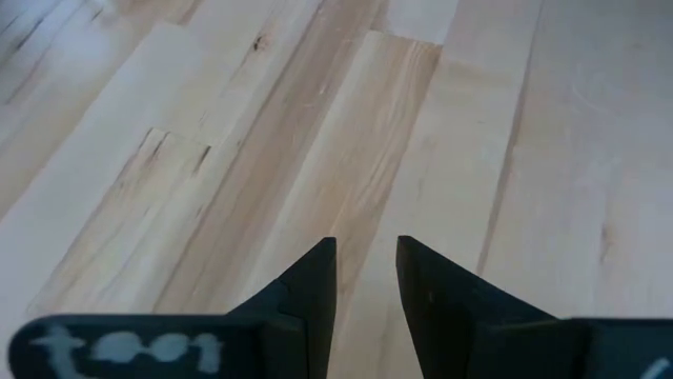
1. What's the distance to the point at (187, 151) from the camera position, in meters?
0.174
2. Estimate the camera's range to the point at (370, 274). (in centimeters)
14.1
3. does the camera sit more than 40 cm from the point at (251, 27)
No.
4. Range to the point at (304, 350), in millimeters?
54
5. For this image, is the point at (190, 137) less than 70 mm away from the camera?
No.
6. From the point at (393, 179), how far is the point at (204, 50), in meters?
0.138
